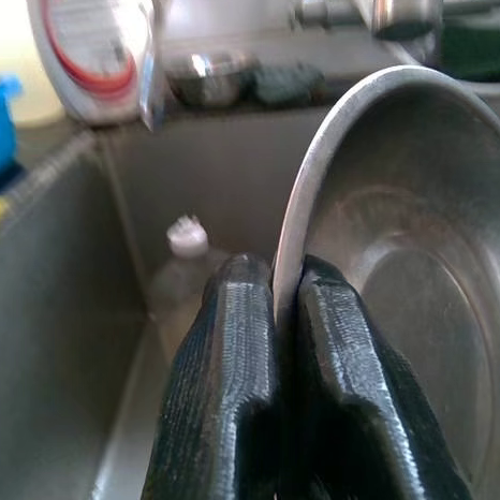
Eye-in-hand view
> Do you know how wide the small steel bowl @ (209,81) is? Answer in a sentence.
I'd say 7 cm.
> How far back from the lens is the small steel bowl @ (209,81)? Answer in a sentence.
It's roughly 36 cm from the lens.
